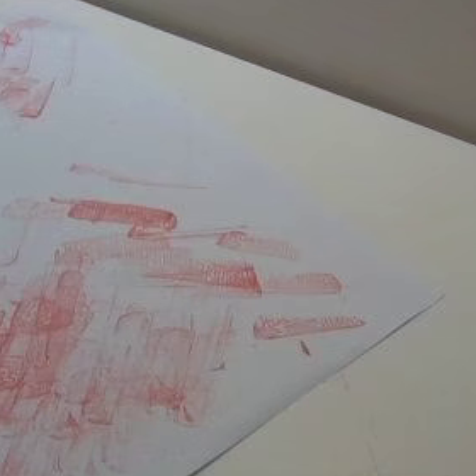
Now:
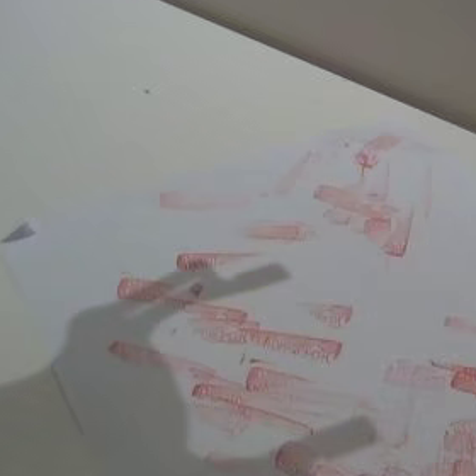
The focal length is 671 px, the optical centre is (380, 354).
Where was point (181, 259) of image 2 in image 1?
out of view
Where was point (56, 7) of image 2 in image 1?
out of view
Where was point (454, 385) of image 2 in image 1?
[71, 214]
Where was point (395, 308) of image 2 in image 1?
[20, 159]
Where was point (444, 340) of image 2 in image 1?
[66, 181]
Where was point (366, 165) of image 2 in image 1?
[8, 43]
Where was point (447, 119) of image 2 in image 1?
[107, 8]
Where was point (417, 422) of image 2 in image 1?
[28, 245]
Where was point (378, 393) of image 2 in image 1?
out of view
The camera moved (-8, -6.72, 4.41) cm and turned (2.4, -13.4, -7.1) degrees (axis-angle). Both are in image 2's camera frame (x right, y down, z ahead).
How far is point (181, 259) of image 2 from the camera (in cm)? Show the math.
Match in image 1: out of view, so can't triangulate
Depth by eye ≈ 28.1 cm
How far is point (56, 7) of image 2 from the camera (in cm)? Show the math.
Match in image 1: out of view, so can't triangulate
Depth by eye ≈ 42.5 cm
